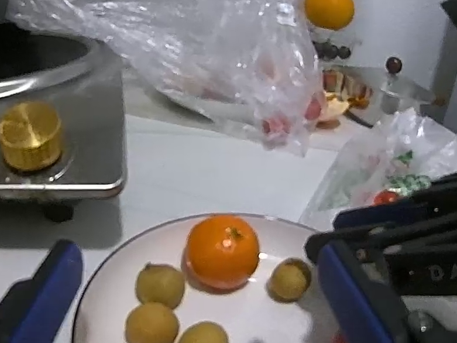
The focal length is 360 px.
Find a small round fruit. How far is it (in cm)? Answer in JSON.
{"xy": [152, 328], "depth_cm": 15.1}
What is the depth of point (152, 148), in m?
0.368
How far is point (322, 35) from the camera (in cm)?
62.7
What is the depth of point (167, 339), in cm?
15.2
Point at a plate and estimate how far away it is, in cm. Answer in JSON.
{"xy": [275, 336], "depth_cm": 17.5}
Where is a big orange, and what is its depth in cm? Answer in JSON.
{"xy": [223, 249], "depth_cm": 18.6}
